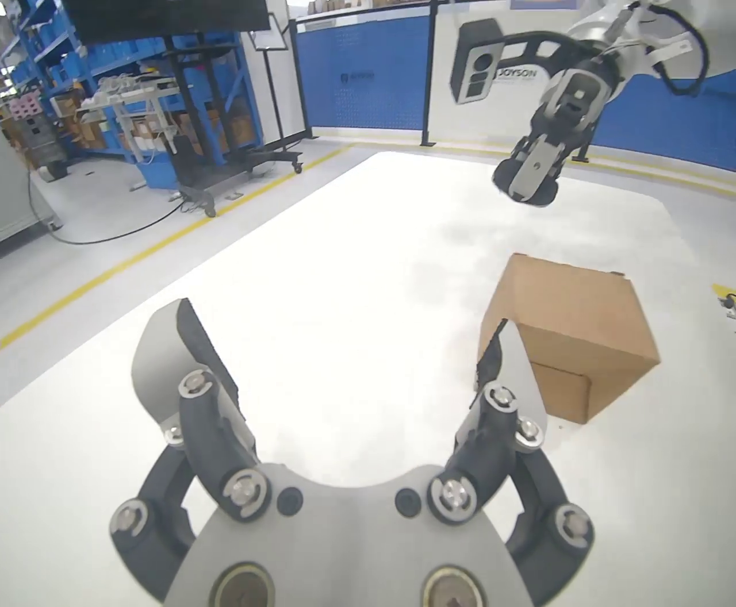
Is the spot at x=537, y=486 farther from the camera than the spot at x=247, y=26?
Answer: no
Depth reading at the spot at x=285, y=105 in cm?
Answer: 306.0cm
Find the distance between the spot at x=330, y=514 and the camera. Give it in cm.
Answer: 5.5cm
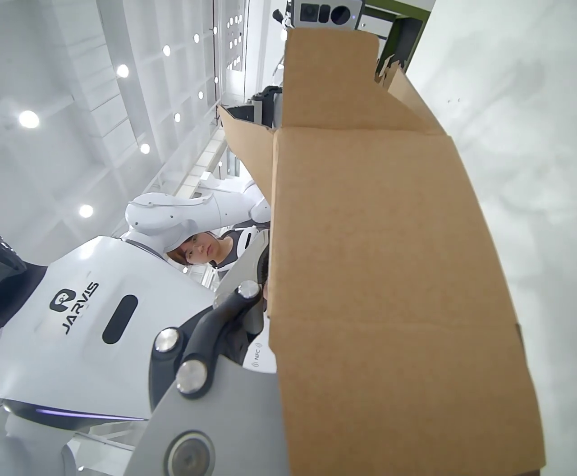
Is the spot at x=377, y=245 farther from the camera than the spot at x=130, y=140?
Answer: no
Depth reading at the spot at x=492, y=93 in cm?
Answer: 23.7cm
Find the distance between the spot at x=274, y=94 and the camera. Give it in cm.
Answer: 21.8cm
